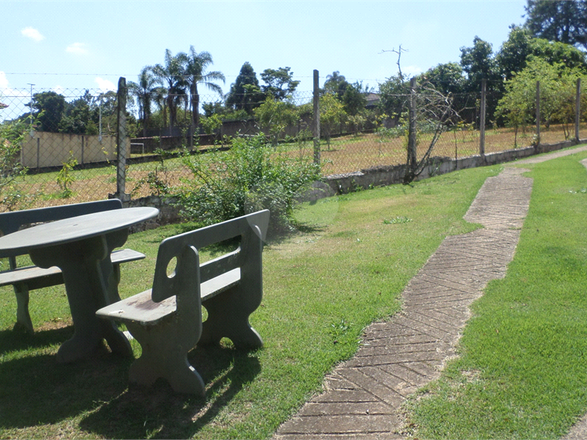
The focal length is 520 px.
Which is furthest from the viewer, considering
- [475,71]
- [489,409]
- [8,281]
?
[475,71]

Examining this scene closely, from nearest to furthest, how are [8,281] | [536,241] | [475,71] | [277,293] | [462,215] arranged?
[8,281] < [277,293] < [536,241] < [462,215] < [475,71]

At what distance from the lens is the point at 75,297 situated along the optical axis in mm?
3158

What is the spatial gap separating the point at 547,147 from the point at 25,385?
1717 cm

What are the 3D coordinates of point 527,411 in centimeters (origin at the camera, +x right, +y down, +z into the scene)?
(107, 87, 238)

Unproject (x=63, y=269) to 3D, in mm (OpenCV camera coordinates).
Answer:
(-1378, 295, 3109)

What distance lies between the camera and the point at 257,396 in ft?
8.62

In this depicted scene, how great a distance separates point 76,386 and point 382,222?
15.2 ft

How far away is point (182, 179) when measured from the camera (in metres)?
6.48

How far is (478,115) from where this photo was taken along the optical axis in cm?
1327

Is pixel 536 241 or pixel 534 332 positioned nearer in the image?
pixel 534 332

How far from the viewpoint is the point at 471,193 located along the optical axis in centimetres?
847

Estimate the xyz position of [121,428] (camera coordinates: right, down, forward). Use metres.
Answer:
(-0.79, 0.96, 2.39)

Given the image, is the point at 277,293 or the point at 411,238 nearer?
the point at 277,293

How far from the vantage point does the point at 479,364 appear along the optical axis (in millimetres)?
2809

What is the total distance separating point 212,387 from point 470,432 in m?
1.29

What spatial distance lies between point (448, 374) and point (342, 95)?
8.18 meters

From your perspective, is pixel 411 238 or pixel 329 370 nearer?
pixel 329 370

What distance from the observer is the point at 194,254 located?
8.17 ft

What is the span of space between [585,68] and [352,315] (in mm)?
43568

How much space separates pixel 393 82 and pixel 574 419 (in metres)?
9.66

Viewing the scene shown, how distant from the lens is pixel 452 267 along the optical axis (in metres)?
4.60

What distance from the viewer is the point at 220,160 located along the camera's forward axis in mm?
6313
